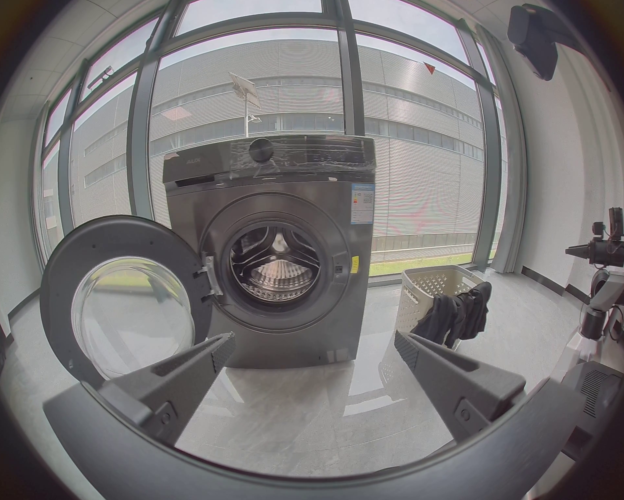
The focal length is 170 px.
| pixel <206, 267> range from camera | 44.3 cm |
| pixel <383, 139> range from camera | 98.2 cm |
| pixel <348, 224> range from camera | 46.0 cm |
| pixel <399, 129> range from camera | 96.3 cm |
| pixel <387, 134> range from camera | 96.9 cm |
